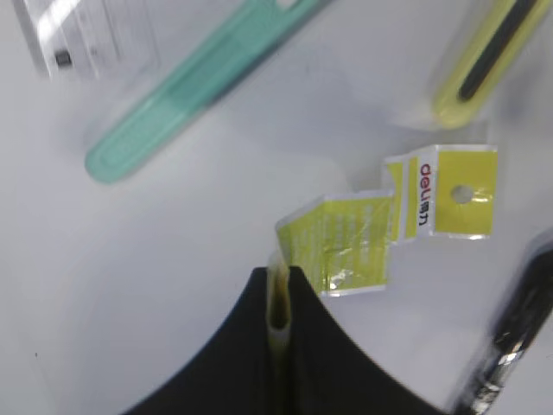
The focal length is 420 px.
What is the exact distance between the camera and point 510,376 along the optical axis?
0.697 ft

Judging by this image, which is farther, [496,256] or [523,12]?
[496,256]

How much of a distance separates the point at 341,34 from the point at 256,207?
77 millimetres

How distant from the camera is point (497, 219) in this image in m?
0.184

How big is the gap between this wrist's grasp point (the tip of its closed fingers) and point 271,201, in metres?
0.063

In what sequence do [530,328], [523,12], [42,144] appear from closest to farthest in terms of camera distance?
[523,12]
[42,144]
[530,328]

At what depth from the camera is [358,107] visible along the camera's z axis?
167 millimetres

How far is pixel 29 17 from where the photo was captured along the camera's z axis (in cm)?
15.3

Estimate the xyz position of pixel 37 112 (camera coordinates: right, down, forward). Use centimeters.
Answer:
(-9.4, -3.1, 16.7)

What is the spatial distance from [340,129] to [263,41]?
4.6 centimetres

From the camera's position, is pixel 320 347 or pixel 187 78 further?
pixel 187 78

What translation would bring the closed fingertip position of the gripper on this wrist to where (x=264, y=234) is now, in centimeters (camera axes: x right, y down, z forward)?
(-0.5, -0.6, 6.5)

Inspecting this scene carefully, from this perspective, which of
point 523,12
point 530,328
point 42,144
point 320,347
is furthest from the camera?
point 530,328

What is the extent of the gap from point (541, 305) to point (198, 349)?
0.157 metres

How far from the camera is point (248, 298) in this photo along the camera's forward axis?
0.320 feet

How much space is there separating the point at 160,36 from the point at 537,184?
163 mm

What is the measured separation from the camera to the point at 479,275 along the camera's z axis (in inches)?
7.62

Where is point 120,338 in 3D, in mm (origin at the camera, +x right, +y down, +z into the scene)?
(-75, 70, 203)

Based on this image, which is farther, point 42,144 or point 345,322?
point 345,322

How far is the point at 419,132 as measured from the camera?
170 millimetres

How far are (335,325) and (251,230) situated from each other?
0.102m

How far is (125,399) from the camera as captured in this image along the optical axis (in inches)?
8.47

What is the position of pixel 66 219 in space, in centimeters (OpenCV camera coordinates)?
(-9.1, 1.2, 18.3)

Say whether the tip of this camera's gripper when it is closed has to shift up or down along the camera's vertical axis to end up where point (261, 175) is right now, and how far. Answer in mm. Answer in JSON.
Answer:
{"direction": "up", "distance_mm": 32}

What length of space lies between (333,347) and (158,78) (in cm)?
12.4

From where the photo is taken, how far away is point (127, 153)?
166mm

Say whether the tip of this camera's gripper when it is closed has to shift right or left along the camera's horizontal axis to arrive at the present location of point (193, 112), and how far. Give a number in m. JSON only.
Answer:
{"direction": "left", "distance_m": 0.031}
